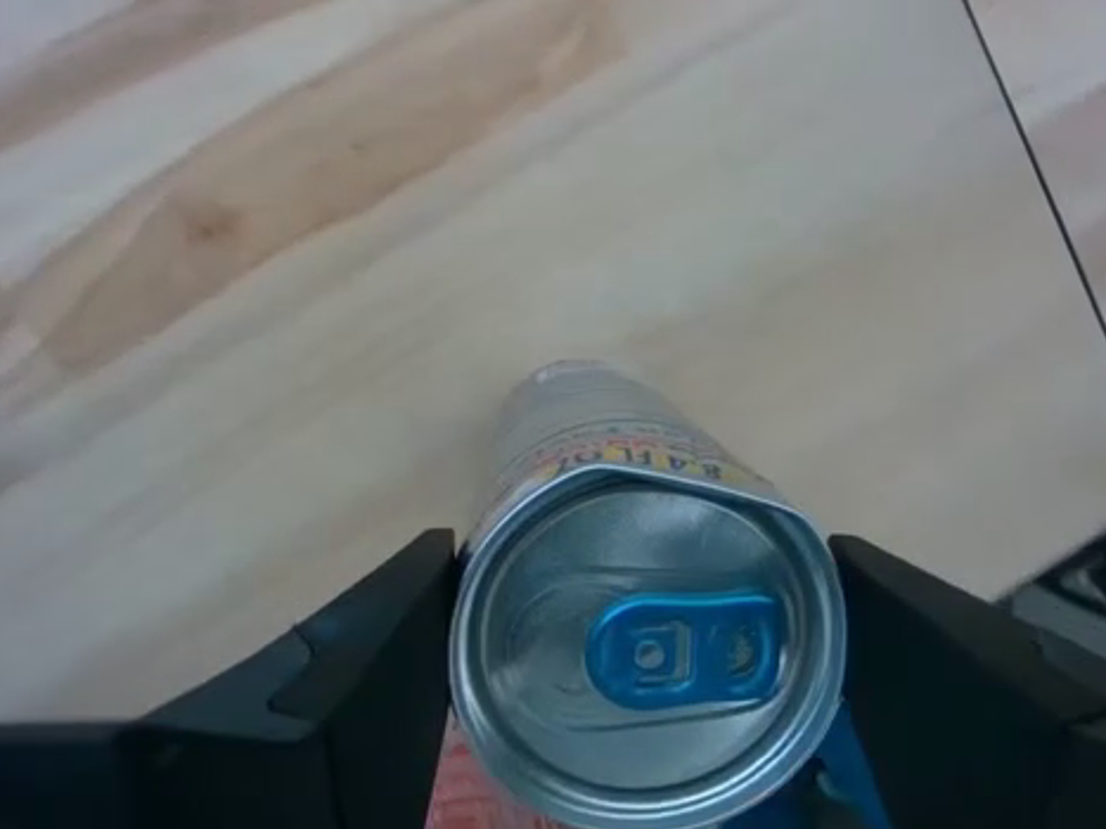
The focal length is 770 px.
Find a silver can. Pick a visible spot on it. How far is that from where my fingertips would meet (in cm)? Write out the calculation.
Where the fingertips would meet: at (643, 568), depth ≈ 11.0 cm
Silver can: at (647, 631), depth ≈ 9.7 cm
Forward = object depth - fingertip depth = 9.7 - 11.0 = -1.3 cm
Right of the fingertips ≈ -0.1 cm
Down from the fingertips ≈ 0.6 cm
Straight-line distance = √(forward² + right² + down²) = √((-1.3)² + (-0.1)² + 0.6²) = 1.4 cm
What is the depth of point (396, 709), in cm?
7.1
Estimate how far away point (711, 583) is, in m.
0.099
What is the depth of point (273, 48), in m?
0.240
